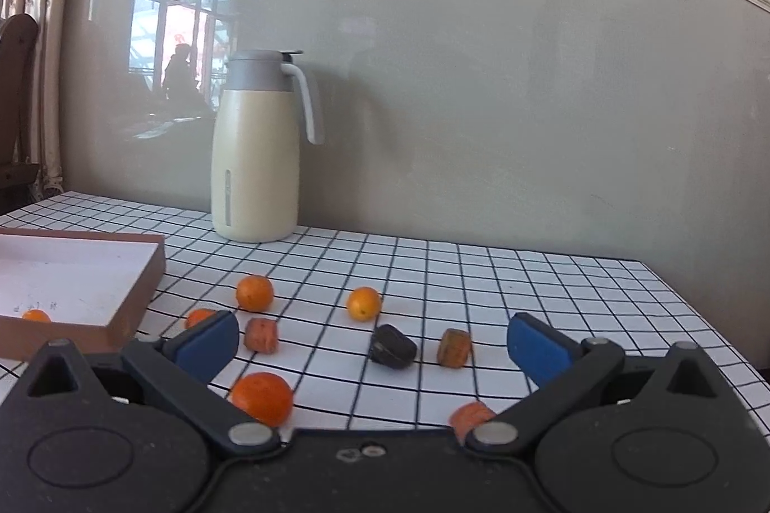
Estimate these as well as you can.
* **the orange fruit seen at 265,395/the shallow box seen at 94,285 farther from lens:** the shallow box
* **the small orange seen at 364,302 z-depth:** 404 mm
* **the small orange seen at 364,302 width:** 36 mm
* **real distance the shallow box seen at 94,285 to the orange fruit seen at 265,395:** 293 mm
